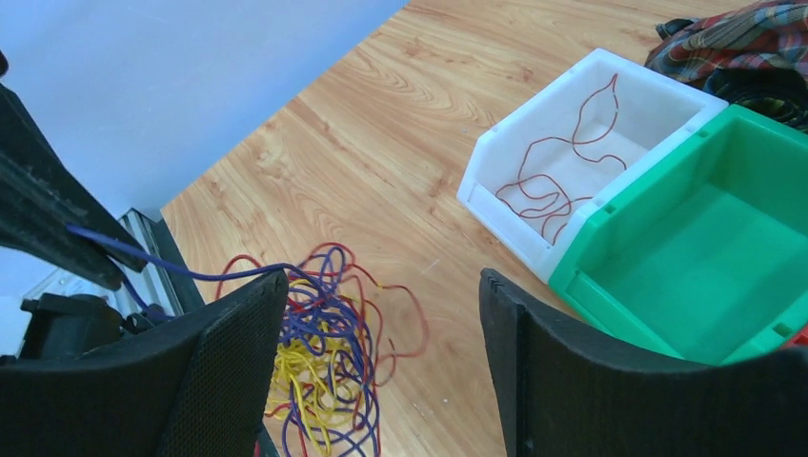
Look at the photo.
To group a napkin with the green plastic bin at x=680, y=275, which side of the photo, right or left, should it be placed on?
Right.
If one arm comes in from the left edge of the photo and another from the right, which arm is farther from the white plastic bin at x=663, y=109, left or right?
Left.
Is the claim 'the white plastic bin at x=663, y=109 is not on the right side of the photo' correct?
No.
